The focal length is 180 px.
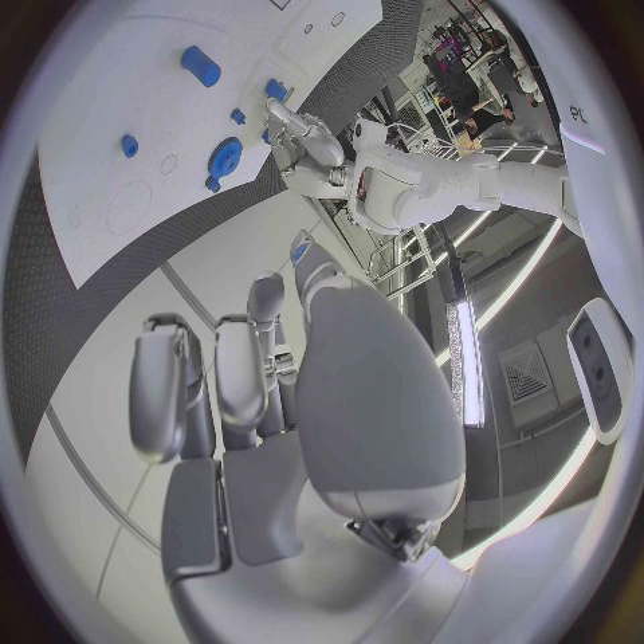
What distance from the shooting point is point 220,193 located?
31.6 centimetres

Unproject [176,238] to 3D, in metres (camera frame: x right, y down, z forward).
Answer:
(-0.278, -0.136, 0.283)

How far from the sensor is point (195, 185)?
0.220 m

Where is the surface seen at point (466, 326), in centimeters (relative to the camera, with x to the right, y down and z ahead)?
(52.5, 1.0, 50.1)

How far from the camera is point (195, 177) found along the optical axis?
8.12 inches

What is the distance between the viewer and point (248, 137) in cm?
23.4

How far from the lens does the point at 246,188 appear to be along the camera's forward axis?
0.394m

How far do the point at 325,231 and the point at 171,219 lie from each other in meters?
1.147

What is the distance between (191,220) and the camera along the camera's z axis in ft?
0.956

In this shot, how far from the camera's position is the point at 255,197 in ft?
1.623

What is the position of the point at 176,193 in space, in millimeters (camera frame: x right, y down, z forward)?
(-206, -153, 194)

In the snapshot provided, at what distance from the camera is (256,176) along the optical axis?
0.387 m

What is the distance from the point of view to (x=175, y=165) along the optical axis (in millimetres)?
154
